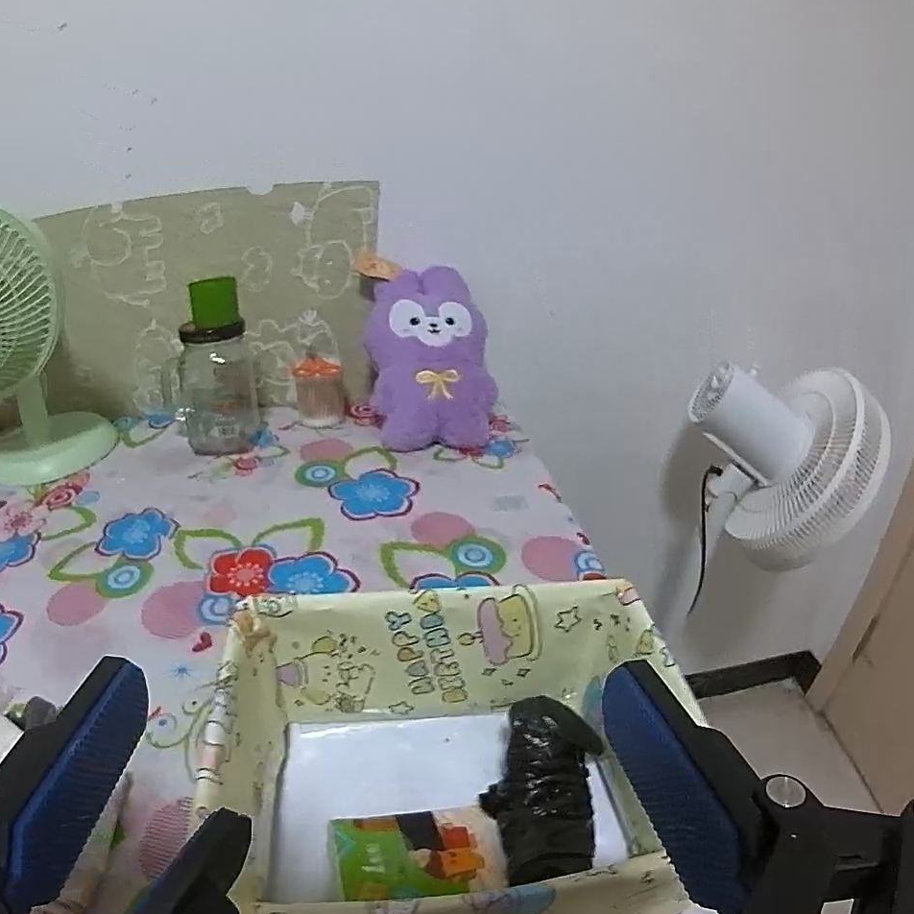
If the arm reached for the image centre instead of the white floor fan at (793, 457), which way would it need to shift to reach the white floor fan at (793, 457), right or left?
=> Right.
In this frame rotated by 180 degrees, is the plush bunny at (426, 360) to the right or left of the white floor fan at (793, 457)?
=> Right.
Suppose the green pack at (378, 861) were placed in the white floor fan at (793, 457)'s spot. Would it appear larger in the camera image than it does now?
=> No.
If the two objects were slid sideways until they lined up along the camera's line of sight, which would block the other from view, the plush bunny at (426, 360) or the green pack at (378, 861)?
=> The green pack.
